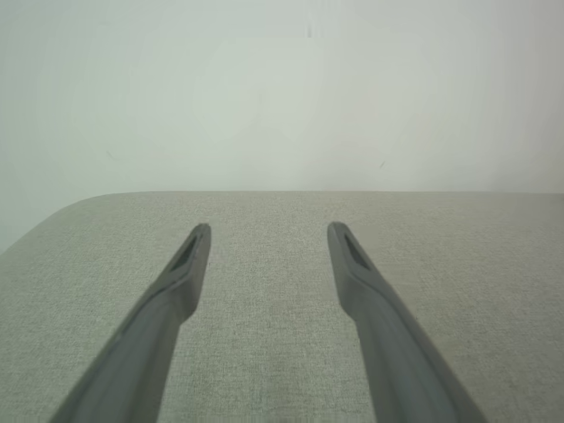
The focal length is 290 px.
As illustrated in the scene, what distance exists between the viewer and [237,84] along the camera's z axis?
0.560m

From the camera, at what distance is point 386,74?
0.579 m

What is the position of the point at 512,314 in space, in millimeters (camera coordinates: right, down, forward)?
(202, 90, 249)

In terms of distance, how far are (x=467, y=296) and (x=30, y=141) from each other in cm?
78.9

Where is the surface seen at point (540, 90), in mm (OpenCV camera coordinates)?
(548, -257, 616)

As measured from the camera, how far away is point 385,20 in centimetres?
53.8

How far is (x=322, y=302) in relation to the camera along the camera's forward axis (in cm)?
24.9

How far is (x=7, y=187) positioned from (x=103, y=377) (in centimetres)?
79.9

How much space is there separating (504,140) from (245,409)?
2.523 ft

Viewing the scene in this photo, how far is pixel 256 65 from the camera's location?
0.549 m

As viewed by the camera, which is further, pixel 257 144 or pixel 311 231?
pixel 257 144

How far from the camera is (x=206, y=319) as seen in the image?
23.0 cm

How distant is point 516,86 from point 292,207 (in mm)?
575

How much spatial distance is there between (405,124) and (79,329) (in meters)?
0.655

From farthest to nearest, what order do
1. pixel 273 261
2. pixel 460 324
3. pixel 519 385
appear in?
pixel 273 261
pixel 460 324
pixel 519 385

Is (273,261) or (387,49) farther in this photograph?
(387,49)

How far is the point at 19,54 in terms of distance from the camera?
49.2 centimetres

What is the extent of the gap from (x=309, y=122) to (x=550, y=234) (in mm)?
432

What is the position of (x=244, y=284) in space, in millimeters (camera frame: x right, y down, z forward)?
(-35, 69, 264)

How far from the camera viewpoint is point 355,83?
0.580 meters

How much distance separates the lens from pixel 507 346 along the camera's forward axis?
221 mm

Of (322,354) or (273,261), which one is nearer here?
(322,354)

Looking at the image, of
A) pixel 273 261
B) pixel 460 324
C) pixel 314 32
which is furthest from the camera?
pixel 314 32
